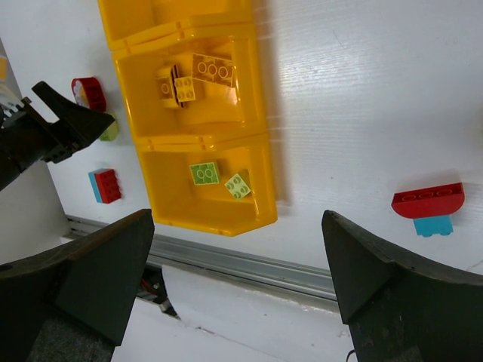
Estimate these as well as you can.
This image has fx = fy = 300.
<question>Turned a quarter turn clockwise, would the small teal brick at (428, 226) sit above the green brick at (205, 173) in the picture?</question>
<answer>no</answer>
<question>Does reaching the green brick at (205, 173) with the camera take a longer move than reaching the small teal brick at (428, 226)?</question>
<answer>yes</answer>
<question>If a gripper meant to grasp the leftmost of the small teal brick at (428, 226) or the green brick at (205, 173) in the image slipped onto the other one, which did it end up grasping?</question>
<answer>the small teal brick</answer>
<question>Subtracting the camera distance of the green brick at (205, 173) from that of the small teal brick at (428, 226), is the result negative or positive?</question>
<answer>negative</answer>
